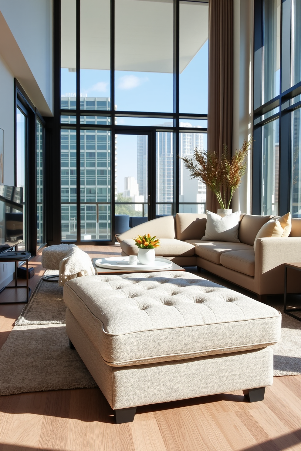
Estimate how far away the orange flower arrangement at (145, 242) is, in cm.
325.6
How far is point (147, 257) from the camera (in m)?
3.273
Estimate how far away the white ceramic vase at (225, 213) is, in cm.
569.9
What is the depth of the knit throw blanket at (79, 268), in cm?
300.4
